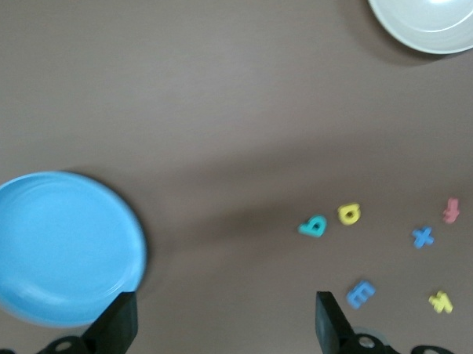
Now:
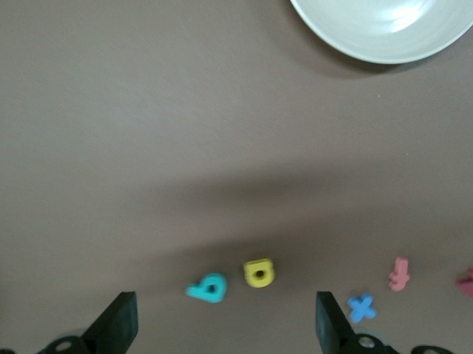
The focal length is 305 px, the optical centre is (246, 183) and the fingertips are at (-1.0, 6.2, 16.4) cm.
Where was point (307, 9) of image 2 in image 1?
[382, 12]
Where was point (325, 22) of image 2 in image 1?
[394, 20]
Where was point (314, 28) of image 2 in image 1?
[385, 25]
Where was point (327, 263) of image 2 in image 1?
[397, 204]
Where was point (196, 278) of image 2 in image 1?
[305, 219]
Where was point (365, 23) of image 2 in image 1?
[423, 22]
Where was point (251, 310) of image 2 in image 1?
[344, 241]
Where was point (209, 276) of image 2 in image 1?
[314, 217]
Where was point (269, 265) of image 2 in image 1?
[356, 207]
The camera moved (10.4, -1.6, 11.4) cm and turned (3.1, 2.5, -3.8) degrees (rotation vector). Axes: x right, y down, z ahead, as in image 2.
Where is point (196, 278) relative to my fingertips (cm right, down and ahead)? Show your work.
Match in image 1: (305, 219)
Lens distortion: small
Without the rotation = (305, 219) rotated by (-3.1, -2.5, 3.8) degrees = (289, 239)
Shift in x = 289 - 196 = 93 px
Pixels from centre = 289 - 246 = 43 px
Depth = (focal length * move right - pixels from centre * move ahead) / shift = (305 * 10.4 - 43 * 11.4) / 93 = (3172 - 490.2) / 93 = 2681.8 / 93 = 28.8 cm
Right of the camera = (x - centre x) * depth / focal length = (196 - 246) * 28.8 / 305 = -4.7 cm
Down from the camera = (y - centre y) * depth / focal length = (278 - 183) * 28.8 / 305 = 9.0 cm
Offset = (right, down, depth) - fingertips = (-4.7, 9.0, 28.8) - (-1.0, 6.2, 16.4) = (-3.7, 2.8, 12.4) cm
Between the fingers? no
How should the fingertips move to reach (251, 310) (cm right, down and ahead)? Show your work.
Match in image 1: (344, 241)
Lens distortion: small
Without the rotation = (344, 241) rotated by (-3.1, -2.5, 3.8) degrees = (326, 263)
Shift in x = 326 - 251 = 75 px
Pixels from centre = 326 - 246 = 80 px
Depth = (focal length * move right - pixels from centre * move ahead) / shift = (305 * 10.4 - 80 * 11.4) / 75 = (3172 - 912) / 75 = 2260 / 75 = 30.1 cm
Right of the camera = (x - centre x) * depth / focal length = (251 - 246) * 30.1 / 305 = 0.5 cm
Down from the camera = (y - centre y) * depth / focal length = (310 - 183) * 30.1 / 305 = 12.5 cm
Offset = (right, down, depth) - fingertips = (0.5, 12.5, 30.1) - (-1.0, 6.2, 16.4) = (1.5, 6.3, 13.7) cm
Between the fingers? no
